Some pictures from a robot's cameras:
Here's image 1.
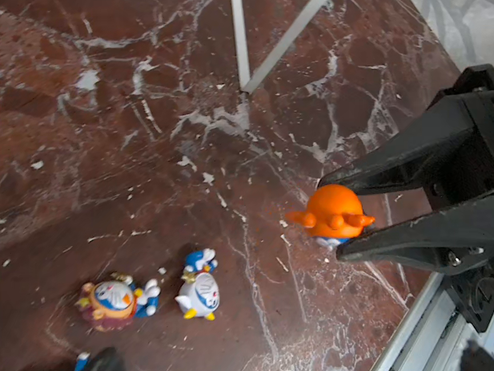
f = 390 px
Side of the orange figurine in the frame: right.
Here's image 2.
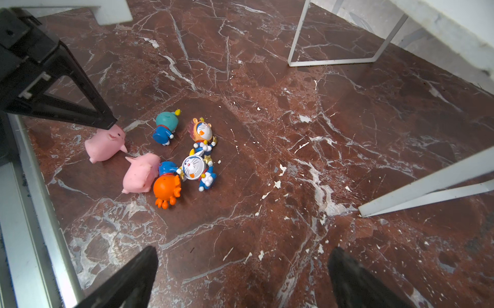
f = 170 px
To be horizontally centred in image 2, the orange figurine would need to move right.
